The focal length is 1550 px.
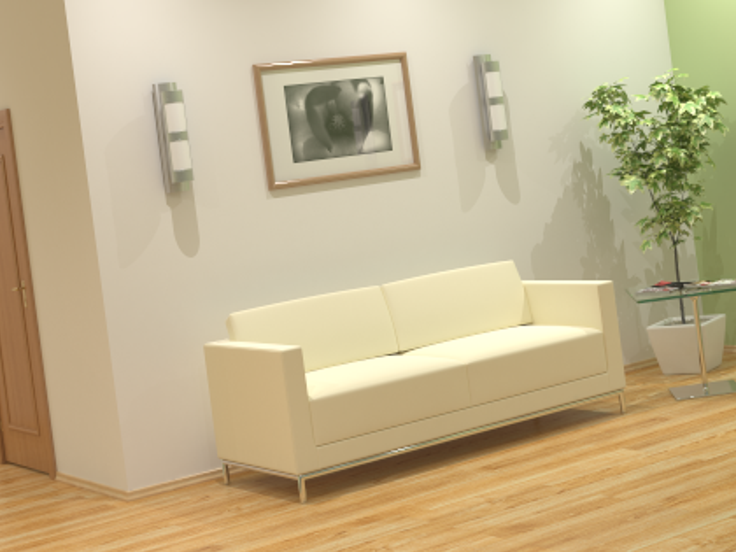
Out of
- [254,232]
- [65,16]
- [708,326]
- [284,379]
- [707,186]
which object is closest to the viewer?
[284,379]

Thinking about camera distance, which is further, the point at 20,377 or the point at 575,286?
the point at 20,377

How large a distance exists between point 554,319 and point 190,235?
212 cm

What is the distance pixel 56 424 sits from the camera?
9.07 metres

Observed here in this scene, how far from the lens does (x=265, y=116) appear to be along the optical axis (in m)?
8.64

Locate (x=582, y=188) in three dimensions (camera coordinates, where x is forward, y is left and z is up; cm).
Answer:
(980, -136, 55)

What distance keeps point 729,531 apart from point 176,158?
3.67 metres

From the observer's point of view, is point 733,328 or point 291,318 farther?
point 733,328

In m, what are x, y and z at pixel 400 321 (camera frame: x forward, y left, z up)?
(8.65, -0.18, -0.25)

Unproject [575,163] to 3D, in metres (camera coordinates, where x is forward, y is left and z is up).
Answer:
(9.78, -1.31, 0.71)

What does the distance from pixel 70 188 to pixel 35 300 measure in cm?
98

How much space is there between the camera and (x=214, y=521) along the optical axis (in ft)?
24.7

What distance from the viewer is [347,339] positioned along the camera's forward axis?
8462 millimetres

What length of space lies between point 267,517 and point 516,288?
235 centimetres

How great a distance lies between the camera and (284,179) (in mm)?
8721

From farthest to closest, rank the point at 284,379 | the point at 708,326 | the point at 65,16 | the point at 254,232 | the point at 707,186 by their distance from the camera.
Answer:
the point at 707,186, the point at 708,326, the point at 254,232, the point at 65,16, the point at 284,379

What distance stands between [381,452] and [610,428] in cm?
130

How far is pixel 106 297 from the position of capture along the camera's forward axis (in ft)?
26.9

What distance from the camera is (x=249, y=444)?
26.2 ft

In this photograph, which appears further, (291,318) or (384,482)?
(291,318)

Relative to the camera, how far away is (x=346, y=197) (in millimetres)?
8926

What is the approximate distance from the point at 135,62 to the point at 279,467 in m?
2.26

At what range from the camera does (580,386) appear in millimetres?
8462
